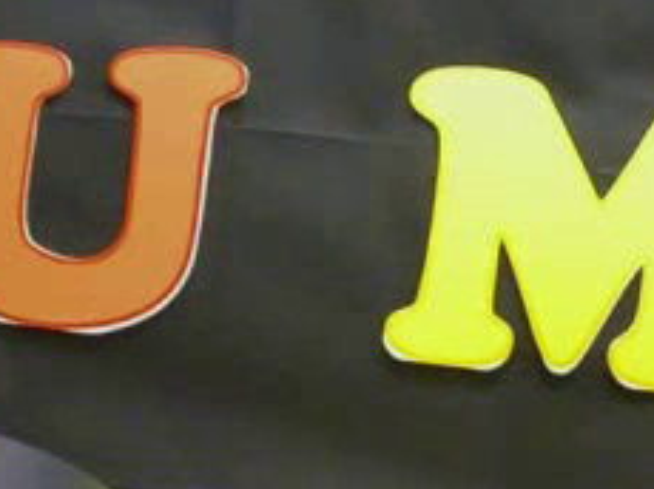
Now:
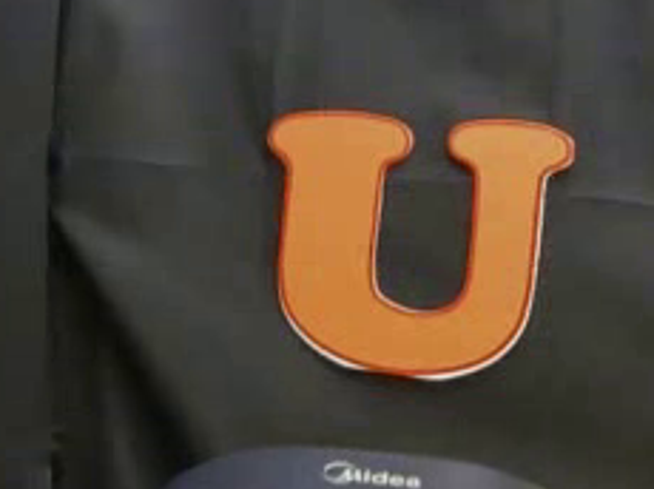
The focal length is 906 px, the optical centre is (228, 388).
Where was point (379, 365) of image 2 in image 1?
[30, 318]
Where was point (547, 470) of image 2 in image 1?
[215, 433]
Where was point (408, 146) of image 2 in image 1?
[66, 78]
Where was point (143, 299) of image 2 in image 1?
out of view
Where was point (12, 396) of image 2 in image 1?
out of view
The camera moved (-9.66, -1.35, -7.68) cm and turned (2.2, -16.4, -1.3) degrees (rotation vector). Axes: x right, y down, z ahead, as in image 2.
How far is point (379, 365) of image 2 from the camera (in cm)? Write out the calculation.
In image 1: (30, 318)
Lens distortion: too large to triangulate
Depth ~ 90.2 cm
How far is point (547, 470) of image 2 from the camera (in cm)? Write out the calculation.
In image 1: (215, 433)
Lens distortion: too large to triangulate
Depth ~ 83.0 cm
